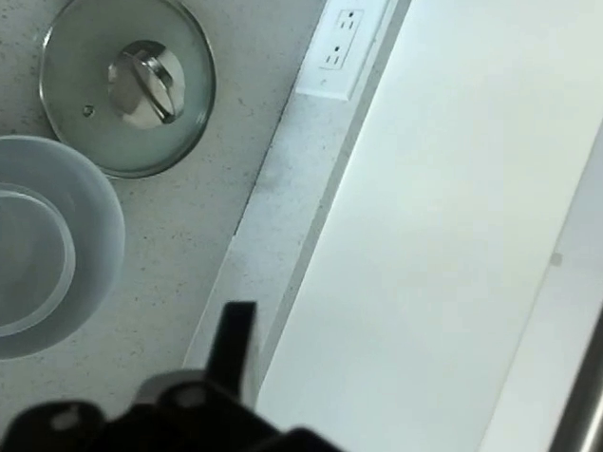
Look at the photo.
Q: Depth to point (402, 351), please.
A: 61.1 centimetres
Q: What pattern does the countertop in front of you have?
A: Small speckles
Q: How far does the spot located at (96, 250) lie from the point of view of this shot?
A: 59.4 centimetres
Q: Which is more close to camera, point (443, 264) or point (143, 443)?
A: point (143, 443)
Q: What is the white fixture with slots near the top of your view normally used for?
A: It is used to plug in electrical devices for power.
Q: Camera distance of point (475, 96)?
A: 63.4 centimetres
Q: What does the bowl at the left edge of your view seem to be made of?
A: Translucent plastic
